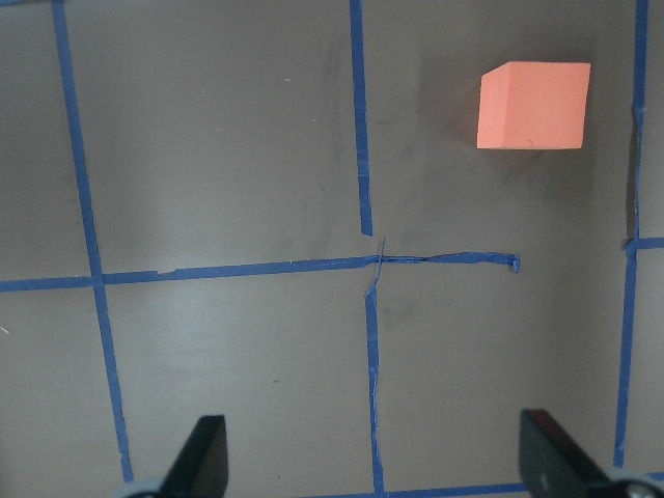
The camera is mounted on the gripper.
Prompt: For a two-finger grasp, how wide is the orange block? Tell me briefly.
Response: Looks like 8 centimetres.

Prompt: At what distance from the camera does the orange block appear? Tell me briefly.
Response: 35 centimetres.

